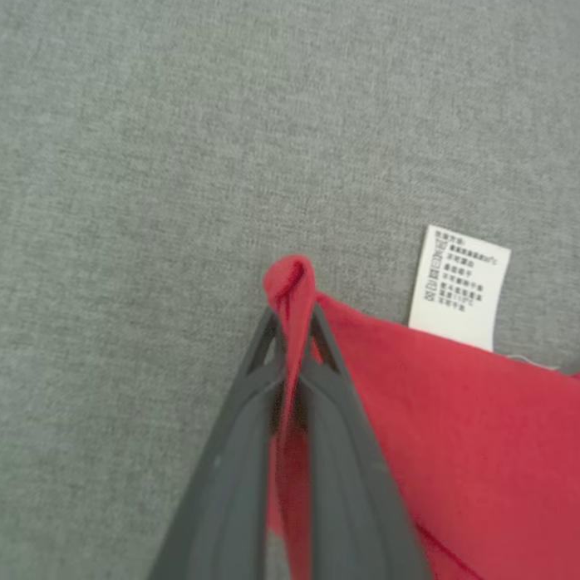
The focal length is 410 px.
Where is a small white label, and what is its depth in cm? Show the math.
Pixel: (464, 262)
Edges: (449, 338), (468, 237)
Size in the image = sqrt((468 - 449)^2 + (338 - 237)^2) = 103 px
True size: about 2.9 cm
Distance = focal length * true size / size in the image = 410 * 2.9 / 103 = 11.5 cm
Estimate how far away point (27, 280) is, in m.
0.097
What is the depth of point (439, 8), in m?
0.133
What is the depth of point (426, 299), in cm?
10.8
